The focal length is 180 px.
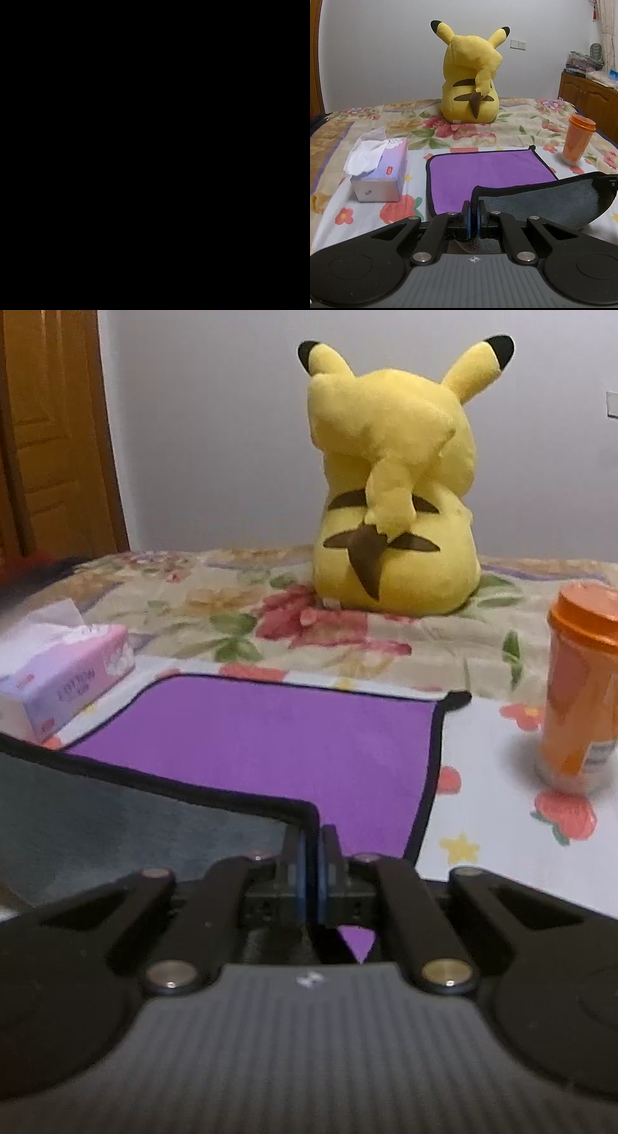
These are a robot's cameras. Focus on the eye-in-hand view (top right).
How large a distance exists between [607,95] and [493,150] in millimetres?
1365

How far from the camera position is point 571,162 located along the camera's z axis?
428 millimetres

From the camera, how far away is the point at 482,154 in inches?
17.79

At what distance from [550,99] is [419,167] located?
1892mm

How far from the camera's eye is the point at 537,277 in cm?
4.4

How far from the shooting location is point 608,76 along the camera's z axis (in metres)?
1.142

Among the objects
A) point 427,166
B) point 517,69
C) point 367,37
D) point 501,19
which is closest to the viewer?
point 427,166

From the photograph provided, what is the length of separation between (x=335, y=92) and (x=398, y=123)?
4.275ft

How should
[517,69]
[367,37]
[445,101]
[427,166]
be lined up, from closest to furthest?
[427,166] < [445,101] < [367,37] < [517,69]

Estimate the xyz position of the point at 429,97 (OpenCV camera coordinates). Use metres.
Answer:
(-0.332, -0.526, 1.573)

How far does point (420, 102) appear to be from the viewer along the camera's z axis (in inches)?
34.41

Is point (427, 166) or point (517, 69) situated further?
point (517, 69)

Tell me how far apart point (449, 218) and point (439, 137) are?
483 mm

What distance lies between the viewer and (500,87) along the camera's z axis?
1.655 m

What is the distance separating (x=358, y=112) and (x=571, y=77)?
190.8cm

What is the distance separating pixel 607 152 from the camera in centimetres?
55.6

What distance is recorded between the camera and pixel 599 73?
3.937ft

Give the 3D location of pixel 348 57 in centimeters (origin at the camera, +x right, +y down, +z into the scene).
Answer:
(-108.2, -90.1, 119.6)

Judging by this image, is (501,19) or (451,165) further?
(501,19)

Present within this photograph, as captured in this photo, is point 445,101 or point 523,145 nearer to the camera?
point 523,145

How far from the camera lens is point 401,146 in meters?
0.362

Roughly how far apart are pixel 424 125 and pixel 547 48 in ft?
5.384

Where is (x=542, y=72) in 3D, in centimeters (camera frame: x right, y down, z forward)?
(81.7, -88.8, 161.0)
